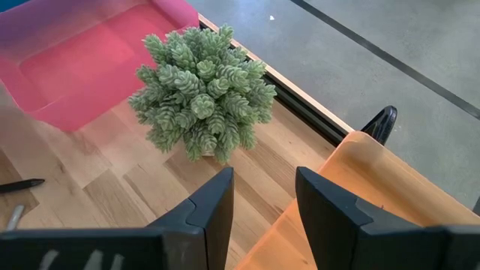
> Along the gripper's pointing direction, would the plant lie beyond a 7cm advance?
yep
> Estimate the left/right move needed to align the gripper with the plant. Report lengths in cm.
That's 5.2cm left.
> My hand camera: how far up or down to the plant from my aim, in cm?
Go 1.5cm up.
